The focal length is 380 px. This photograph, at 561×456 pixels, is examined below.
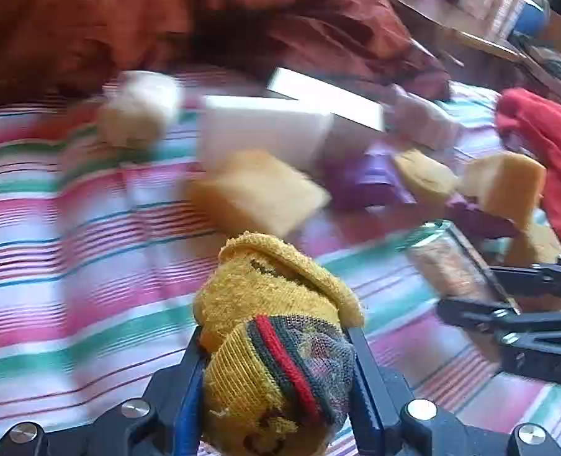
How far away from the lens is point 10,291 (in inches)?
7.02

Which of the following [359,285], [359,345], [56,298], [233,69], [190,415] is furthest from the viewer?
[233,69]

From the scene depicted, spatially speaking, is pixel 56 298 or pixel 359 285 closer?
pixel 56 298

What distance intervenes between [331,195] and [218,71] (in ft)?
0.65

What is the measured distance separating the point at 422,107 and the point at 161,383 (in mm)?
377

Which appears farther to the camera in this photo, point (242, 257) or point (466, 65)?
point (466, 65)

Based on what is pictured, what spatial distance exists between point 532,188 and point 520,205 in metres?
0.02

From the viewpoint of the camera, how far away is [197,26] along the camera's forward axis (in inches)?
13.51

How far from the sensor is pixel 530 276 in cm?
21.0

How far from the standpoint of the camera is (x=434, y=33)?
0.81m

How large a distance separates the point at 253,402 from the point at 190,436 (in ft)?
0.06

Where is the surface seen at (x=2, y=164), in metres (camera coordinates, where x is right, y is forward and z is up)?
(-0.211, 0.232, 0.049)

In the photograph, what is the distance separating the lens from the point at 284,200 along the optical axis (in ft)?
0.76

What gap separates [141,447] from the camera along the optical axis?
0.07 meters

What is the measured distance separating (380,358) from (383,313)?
0.03m

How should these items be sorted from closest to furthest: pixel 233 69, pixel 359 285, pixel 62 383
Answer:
pixel 62 383
pixel 359 285
pixel 233 69

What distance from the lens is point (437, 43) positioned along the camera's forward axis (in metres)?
0.85

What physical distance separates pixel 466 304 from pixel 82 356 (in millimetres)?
208

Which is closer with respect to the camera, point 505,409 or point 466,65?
point 505,409

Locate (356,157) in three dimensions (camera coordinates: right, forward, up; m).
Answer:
(0.061, 0.299, 0.056)

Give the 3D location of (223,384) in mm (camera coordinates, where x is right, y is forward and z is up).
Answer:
(-14, 85, -37)

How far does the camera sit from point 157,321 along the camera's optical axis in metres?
0.19

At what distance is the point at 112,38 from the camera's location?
267mm
